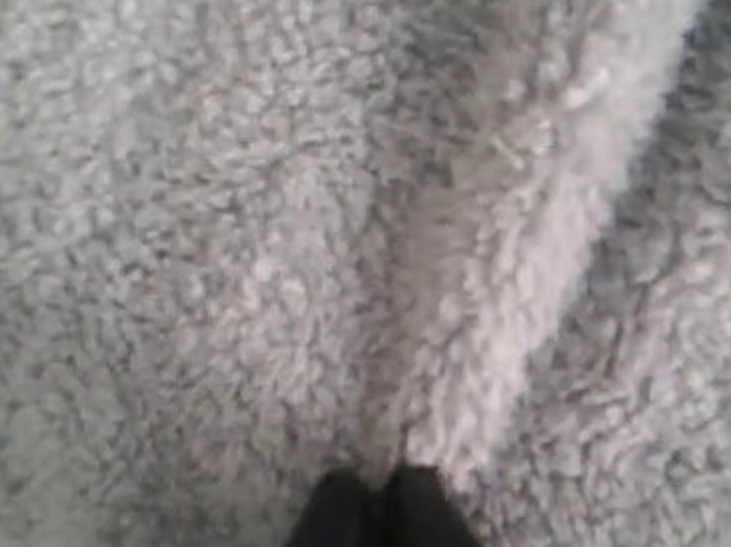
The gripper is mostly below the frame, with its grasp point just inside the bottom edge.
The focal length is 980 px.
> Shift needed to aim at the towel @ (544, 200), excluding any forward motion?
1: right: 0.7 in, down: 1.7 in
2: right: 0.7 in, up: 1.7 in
2: right: 0.7 in, up: 1.7 in
